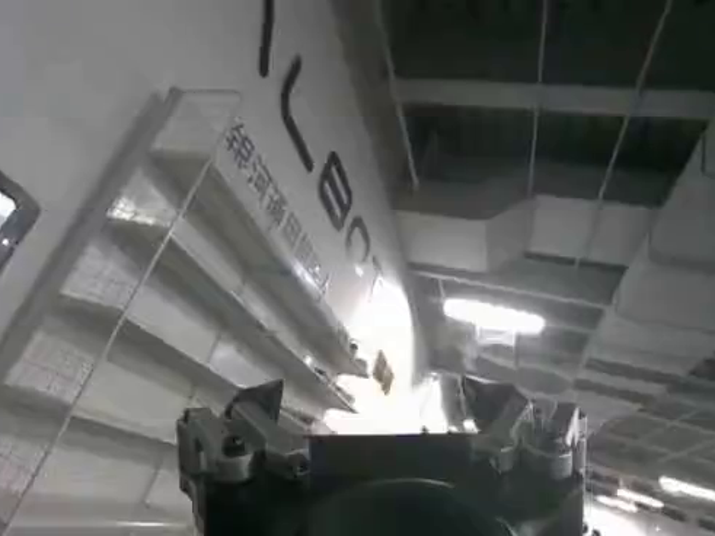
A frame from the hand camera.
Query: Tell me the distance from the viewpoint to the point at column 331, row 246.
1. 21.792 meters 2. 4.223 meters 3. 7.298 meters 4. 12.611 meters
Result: 2
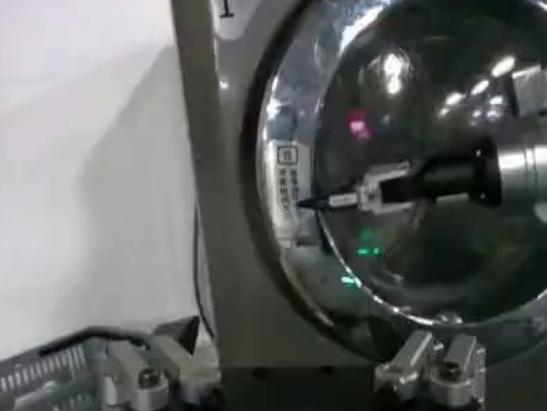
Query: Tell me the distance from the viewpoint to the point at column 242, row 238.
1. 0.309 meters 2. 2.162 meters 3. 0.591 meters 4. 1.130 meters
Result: 3
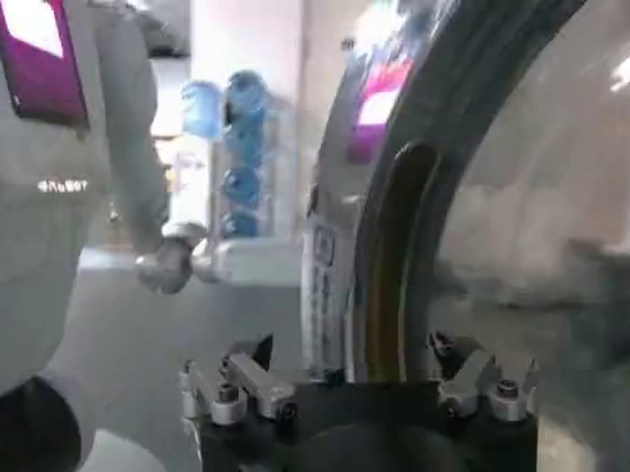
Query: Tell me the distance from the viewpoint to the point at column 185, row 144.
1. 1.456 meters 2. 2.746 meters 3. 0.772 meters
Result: 2
